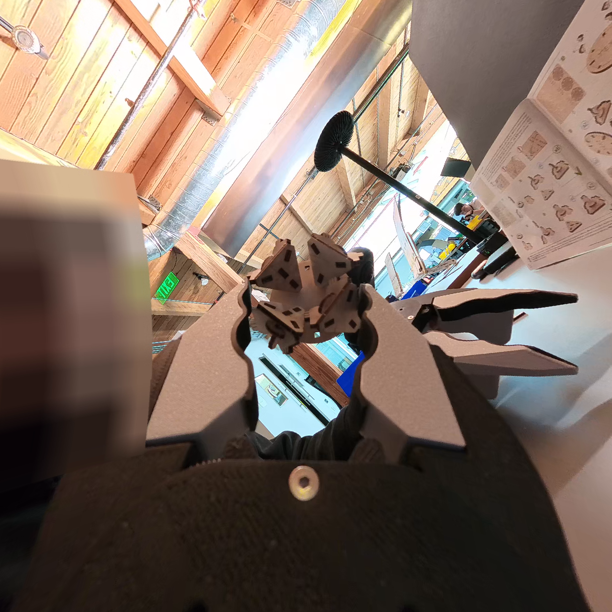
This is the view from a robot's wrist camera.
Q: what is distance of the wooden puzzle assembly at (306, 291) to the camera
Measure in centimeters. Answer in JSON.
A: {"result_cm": 14.3}
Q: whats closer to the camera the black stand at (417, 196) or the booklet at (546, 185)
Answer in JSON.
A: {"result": "booklet"}
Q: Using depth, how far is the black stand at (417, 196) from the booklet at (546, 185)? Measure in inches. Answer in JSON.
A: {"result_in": 62.9}
